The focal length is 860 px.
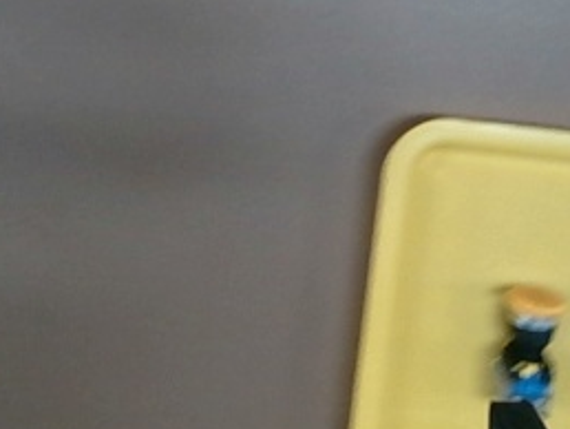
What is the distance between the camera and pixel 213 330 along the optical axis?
58.4 centimetres

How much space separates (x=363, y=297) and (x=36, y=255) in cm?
21.8

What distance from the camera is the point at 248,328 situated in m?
0.583

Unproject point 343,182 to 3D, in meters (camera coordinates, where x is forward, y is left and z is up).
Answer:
(0.552, -0.038, 0.021)

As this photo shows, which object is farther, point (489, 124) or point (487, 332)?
point (487, 332)

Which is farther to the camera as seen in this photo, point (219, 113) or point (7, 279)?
point (7, 279)

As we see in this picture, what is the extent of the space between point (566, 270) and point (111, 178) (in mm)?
302

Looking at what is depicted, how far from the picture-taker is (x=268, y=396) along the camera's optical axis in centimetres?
59.6

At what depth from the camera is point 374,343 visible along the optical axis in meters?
0.554

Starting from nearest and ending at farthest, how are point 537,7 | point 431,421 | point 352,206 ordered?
1. point 537,7
2. point 352,206
3. point 431,421

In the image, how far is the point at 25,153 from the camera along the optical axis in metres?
0.555

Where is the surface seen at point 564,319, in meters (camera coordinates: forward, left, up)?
(0.572, -0.184, -0.068)

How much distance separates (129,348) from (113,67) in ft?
0.621

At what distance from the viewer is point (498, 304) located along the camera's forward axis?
0.571m

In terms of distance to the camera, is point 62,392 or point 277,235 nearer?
point 277,235

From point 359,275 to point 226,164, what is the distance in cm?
11.3

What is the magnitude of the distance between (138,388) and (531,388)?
0.847ft

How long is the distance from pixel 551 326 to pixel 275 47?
24.4 centimetres

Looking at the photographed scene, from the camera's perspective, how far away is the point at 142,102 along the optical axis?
1.781 feet

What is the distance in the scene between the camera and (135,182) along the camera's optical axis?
1.830 feet

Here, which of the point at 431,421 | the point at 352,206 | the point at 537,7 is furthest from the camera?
the point at 431,421

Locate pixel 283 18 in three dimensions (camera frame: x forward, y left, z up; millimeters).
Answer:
(524, 1, 122)

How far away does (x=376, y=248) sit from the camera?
0.537m
